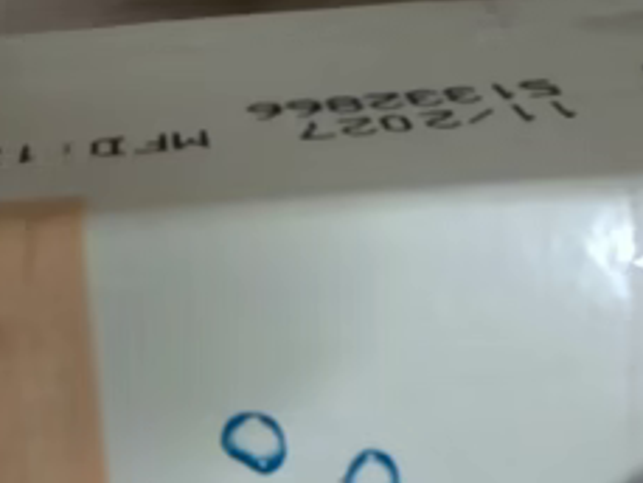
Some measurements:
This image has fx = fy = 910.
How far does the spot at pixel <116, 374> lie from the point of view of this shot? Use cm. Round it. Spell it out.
five centimetres

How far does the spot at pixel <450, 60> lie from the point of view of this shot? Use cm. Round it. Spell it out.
seven centimetres

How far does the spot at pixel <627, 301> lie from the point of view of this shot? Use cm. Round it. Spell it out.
five centimetres

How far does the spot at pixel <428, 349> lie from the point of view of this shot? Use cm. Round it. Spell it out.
five centimetres

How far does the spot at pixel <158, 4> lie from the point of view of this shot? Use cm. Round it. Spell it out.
twenty-one centimetres

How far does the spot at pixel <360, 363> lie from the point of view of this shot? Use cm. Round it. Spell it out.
five centimetres

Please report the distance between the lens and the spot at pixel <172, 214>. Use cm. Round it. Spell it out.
five centimetres

